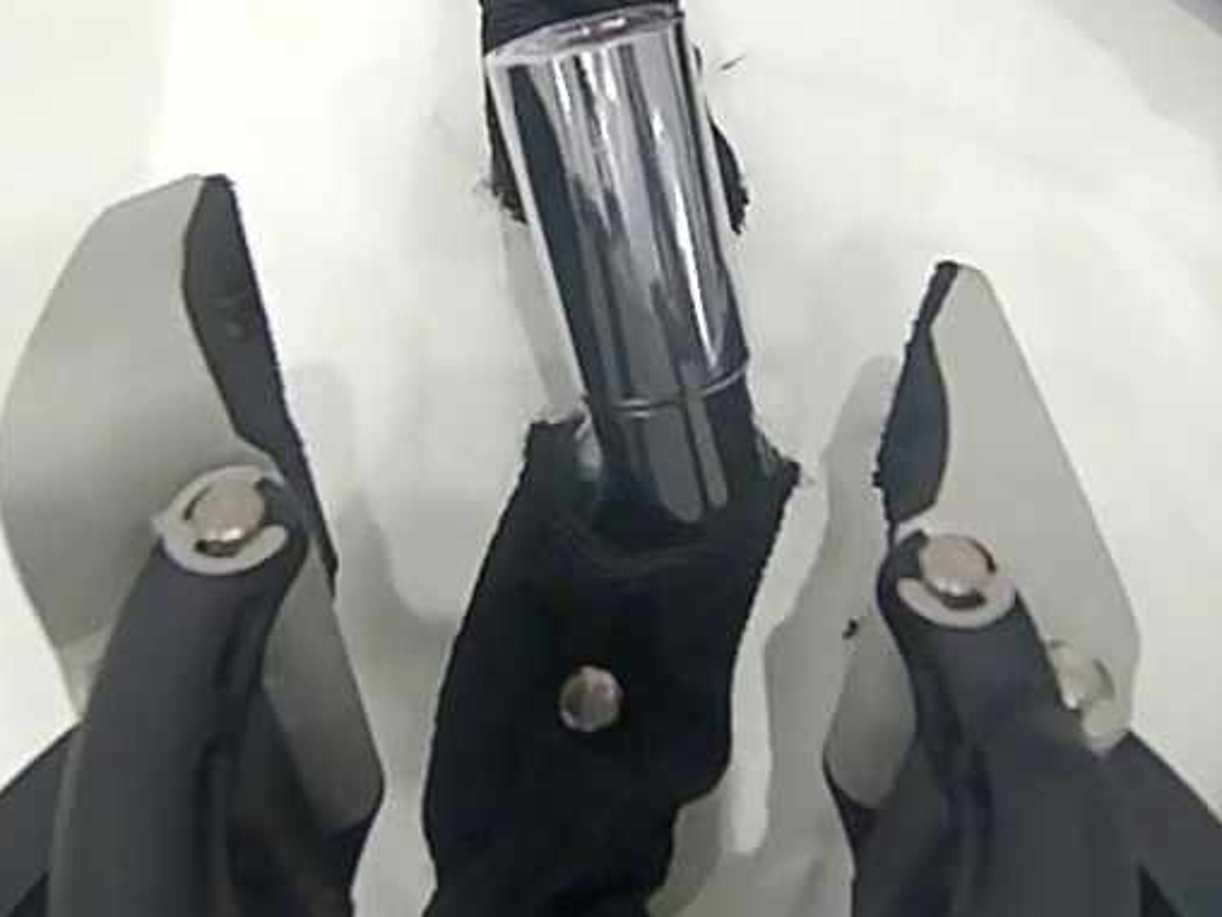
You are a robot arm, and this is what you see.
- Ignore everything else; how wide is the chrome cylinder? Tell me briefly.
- About 18mm.
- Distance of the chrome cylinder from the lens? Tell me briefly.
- Looks like 110mm.
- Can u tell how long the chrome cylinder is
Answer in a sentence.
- It's 50mm long.
